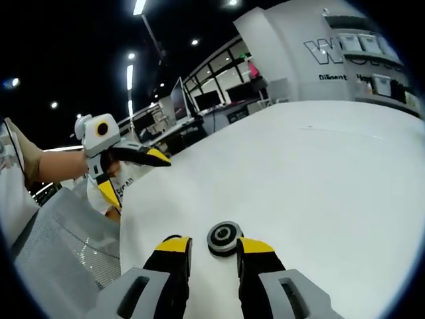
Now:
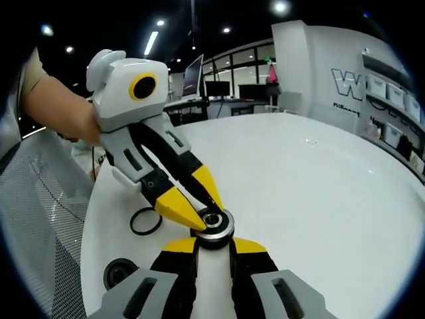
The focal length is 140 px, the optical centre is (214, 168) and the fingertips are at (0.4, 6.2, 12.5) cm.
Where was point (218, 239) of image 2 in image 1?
[228, 249]
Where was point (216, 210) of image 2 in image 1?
[225, 224]
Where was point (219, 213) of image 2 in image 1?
[228, 226]
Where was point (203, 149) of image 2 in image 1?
[207, 168]
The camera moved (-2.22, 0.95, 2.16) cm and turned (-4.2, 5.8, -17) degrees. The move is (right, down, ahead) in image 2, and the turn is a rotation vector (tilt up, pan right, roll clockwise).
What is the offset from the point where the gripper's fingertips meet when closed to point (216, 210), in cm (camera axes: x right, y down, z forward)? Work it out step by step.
Match in image 1: (225, 224)
Lens distortion: small
With the camera's turn undone = (225, 224) rotated by (4.2, -5.8, 17) degrees = (196, 211)
Shift in x = 196 − 216 = -20 px
Pixels from centre = 196 − 214 = -18 px
Depth = (focal length × move right − pixels from centre × move ahead) ÷ shift = (140 × (-2.22) − (-18) × 2.16) ÷ (-20) = (-310.8 − (-38.88)) ÷ (-20) = -271.92 ÷ (-20) = 13.6 cm
Right of the camera = (x − centre x) × depth ÷ focal length = (216 − 214) × 13.6 ÷ 140 = 0.2 cm
Down from the camera = (y − centre y) × depth ÷ focal length = (210 − 168) × 13.6 ÷ 140 = 4.1 cm
From the fingertips = (right, down, depth) − fingertips = (0.2, 4.1, 13.6) − (0.4, 6.2, 12.5) = (-0.2, -2.1, 1.1) cm
Would the fingertips close on that exact spot? no
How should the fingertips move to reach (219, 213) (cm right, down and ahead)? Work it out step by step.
Match in image 1: (228, 226)
Lens distortion: small
With the camera's turn undone = (228, 226) rotated by (4.2, -5.8, 17) degrees = (198, 214)
Shift in x = 198 − 219 = -21 px
Pixels from centre = 198 − 214 = -16 px
Depth = (focal length × move right − pixels from centre × move ahead) ÷ shift = (140 × (-2.22) − (-16) × 2.16) ÷ (-21) = (-310.8 − (-34.56)) ÷ (-21) = -276.24 ÷ (-21) = 13.2 cm
Right of the camera = (x − centre x) × depth ÷ focal length = (219 − 214) × 13.2 ÷ 140 = 0.5 cm
Down from the camera = (y − centre y) × depth ÷ focal length = (213 − 168) × 13.2 ÷ 140 = 4.2 cm
From the fingertips = (right, down, depth) − fingertips = (0.5, 4.2, 13.2) − (0.4, 6.2, 12.5) = (0.1, -2.0, 0.7) cm
Would the fingertips close on that exact spot? no
